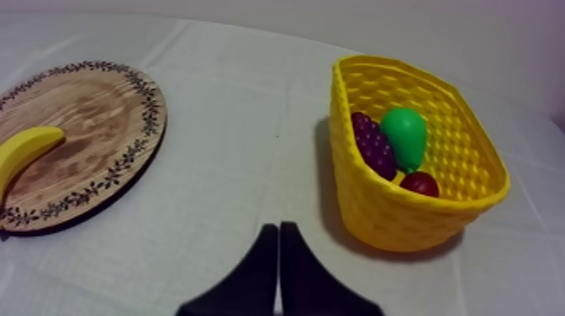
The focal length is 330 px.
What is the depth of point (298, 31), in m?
0.602
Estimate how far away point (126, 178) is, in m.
0.299
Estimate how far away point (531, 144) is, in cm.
52.0
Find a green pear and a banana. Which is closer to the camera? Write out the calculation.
Green pear: pixel (406, 134), depth ≈ 37.5 cm
Banana: pixel (22, 151), depth ≈ 27.2 cm
Comparison: 27.2 < 37.5
Closer to the camera: banana
